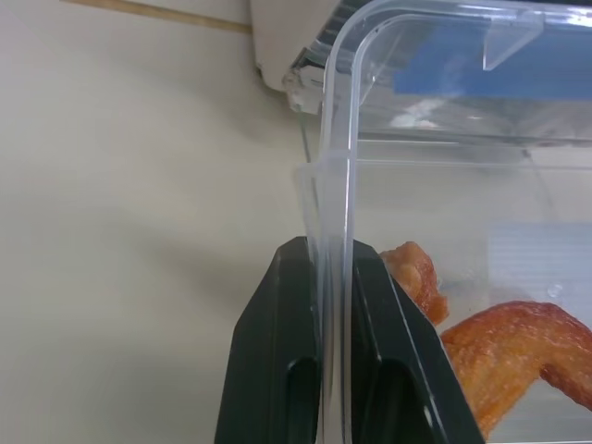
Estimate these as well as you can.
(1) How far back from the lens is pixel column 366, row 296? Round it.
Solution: Somewhere near 3 inches.
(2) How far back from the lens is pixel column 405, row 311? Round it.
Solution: Somewhere near 3 inches.
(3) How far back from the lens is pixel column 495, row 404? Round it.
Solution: Somewhere near 4 inches.
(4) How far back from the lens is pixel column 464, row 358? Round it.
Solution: Somewhere near 4 inches.
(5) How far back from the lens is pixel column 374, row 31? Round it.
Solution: Somewhere near 4 inches.
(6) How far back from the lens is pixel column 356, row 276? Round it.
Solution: Somewhere near 3 inches.
